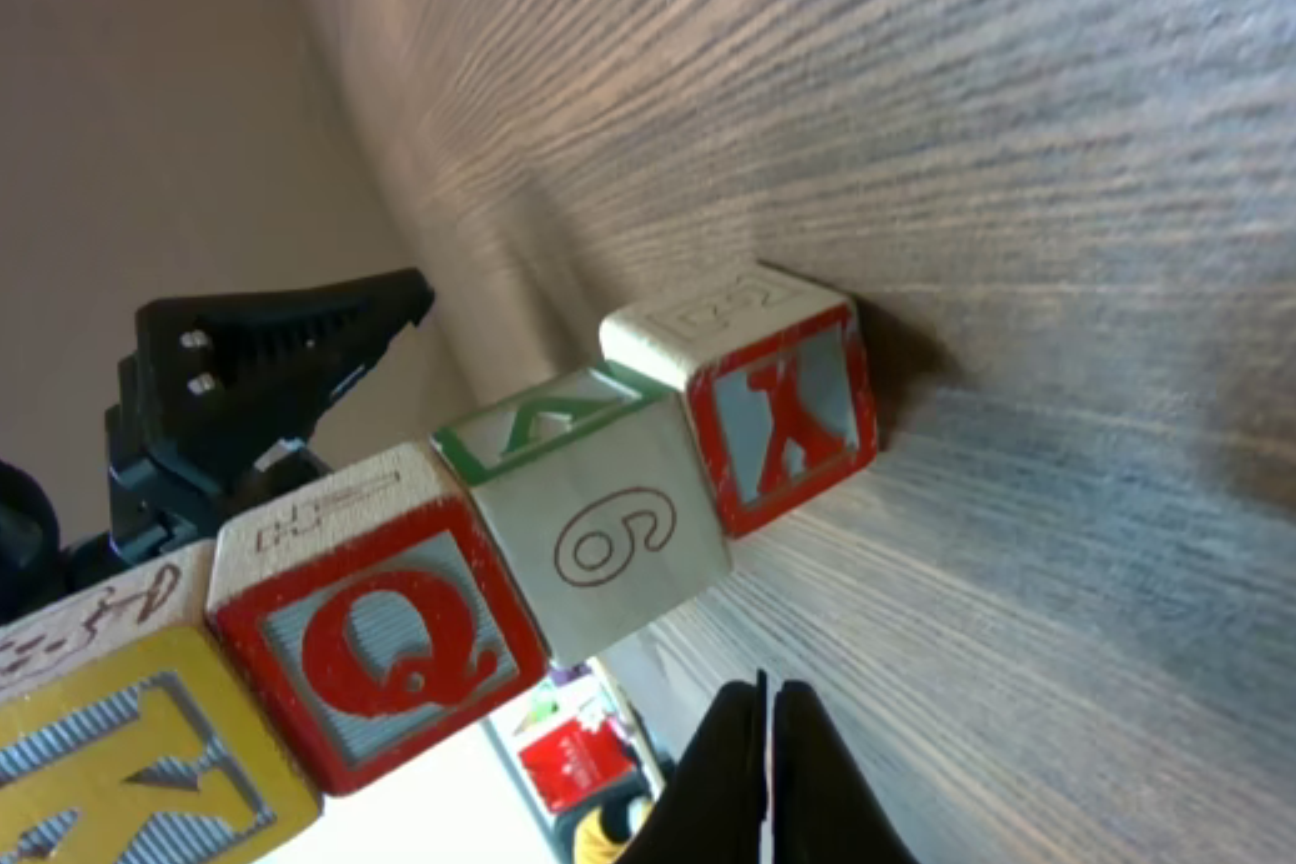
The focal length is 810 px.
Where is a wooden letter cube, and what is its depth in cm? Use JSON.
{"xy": [368, 618], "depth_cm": 9.3}
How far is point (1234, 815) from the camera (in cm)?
9.8
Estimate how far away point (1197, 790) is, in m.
0.102
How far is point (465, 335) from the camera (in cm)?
54.1
